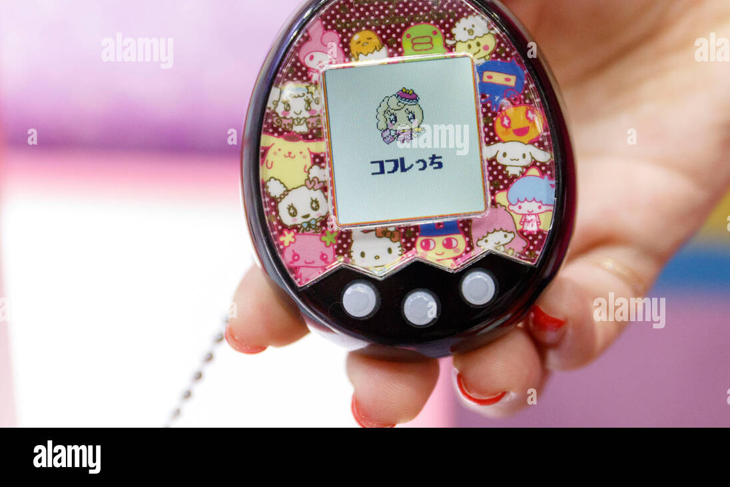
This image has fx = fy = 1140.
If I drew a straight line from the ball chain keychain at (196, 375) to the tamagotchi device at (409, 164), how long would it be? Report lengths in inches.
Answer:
2.4 inches
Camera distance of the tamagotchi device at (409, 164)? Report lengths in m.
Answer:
0.177 meters
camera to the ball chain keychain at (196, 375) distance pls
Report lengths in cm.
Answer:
20.6 centimeters
